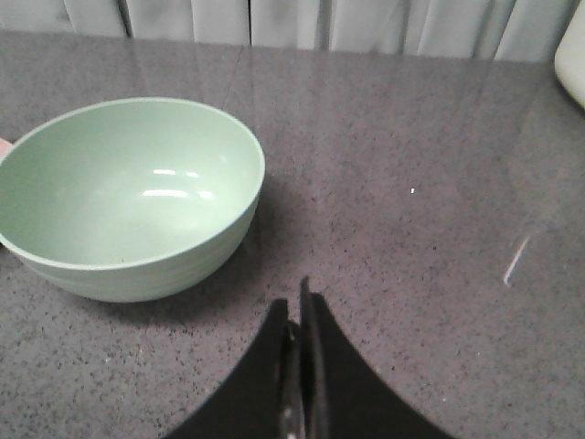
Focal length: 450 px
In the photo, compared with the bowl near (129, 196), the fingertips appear lower.
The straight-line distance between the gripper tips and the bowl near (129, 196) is 13 inches.
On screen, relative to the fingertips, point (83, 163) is higher.
